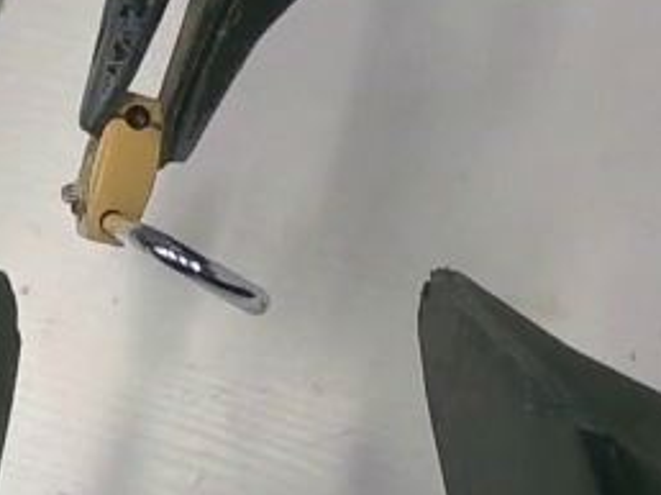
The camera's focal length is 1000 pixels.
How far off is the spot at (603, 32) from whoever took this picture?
approx. 34.3 cm

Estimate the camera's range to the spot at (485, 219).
approx. 32.5 cm

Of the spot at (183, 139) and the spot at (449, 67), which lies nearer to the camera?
the spot at (183, 139)

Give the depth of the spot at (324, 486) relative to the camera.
approx. 30.2 cm

